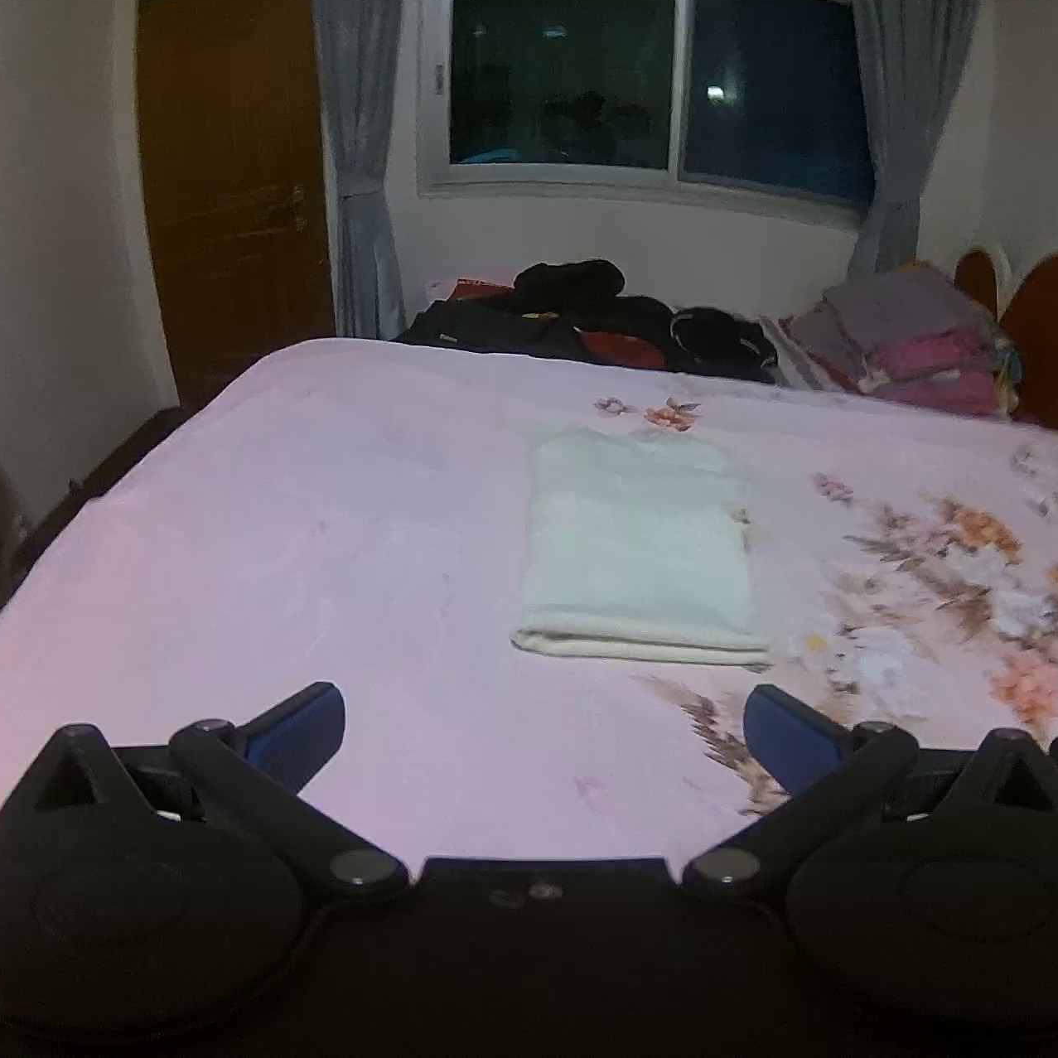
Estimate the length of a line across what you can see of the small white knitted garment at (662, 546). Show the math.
Actual size ≈ 18.9 cm
Endpoints: (528, 539), (747, 552)
Size in the image = √((747 - 528)² + (552 - 539)²) = 219 px
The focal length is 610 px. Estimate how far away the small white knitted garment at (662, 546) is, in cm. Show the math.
Depth = focal length × actual size / size in the image = 610 × 18.9 / 219 = 52.6 cm
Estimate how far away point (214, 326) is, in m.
2.18
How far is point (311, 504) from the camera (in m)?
0.54
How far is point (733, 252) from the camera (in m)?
1.98
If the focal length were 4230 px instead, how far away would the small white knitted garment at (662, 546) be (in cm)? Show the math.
Depth = focal length × actual size / size in the image = 4230 × 18.9 / 219 = 365.1 cm
